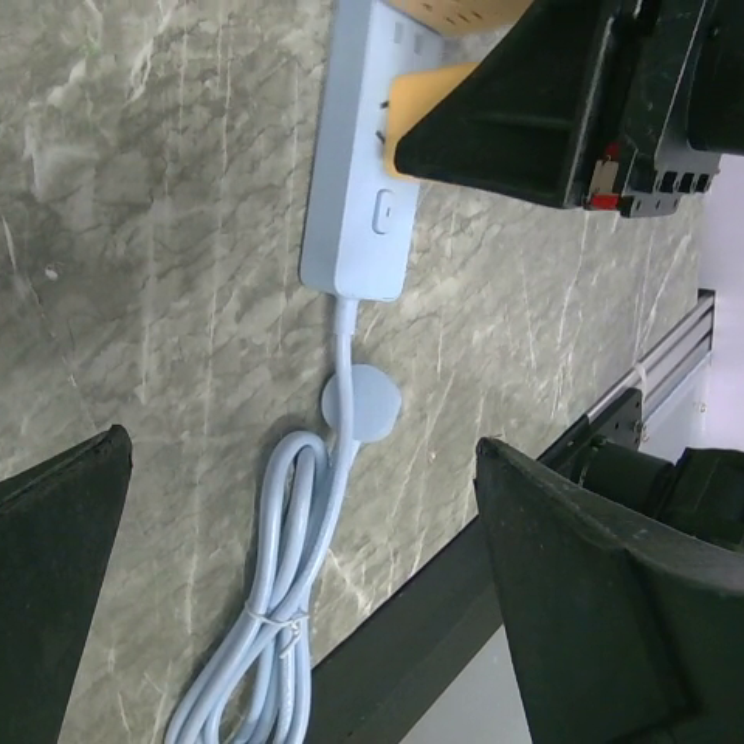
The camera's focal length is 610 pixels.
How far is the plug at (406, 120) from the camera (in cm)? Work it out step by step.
True size ≈ 4.2 cm
Opposite edges: (382, 165), (437, 68)
Apparent size = sqrt((437 - 382)^2 + (165 - 68)^2) = 112 px
Distance from the camera = focal length * true size / apparent size = 610 * 4.2 / 112 = 22.9 cm
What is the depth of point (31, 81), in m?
0.187
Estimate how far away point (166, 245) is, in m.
0.229
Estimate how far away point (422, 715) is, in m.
0.427
